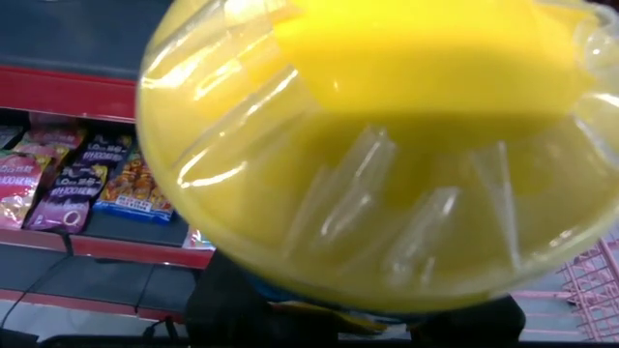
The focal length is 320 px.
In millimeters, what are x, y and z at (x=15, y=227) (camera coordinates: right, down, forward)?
(-594, 106, 647)

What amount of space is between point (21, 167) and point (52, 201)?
10.9 centimetres

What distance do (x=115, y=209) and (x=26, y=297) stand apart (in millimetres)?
633

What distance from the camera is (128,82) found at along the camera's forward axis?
0.29m

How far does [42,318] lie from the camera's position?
96.6cm

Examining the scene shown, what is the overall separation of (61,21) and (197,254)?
0.44 m

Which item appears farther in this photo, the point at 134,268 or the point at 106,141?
the point at 134,268

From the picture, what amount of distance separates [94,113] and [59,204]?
49.2cm

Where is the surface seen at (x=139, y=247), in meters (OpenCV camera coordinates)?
(-0.338, 0.146, 0.636)

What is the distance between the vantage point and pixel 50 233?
0.64 metres

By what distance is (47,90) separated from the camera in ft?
0.96

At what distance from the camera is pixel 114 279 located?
3.200 ft

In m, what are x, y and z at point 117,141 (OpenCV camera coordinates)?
(-0.452, -0.080, 0.752)

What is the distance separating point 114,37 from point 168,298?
846mm

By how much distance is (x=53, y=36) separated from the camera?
0.33 m

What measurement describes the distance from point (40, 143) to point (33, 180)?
111 mm

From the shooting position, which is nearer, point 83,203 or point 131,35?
point 131,35

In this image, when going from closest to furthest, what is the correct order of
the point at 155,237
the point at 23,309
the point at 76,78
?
the point at 76,78
the point at 155,237
the point at 23,309

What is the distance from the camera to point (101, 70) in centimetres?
29.5

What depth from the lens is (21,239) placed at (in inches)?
26.05

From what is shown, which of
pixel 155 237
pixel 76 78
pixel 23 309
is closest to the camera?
pixel 76 78

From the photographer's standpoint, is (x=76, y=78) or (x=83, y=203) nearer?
(x=76, y=78)

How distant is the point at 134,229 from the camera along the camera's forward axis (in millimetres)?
644
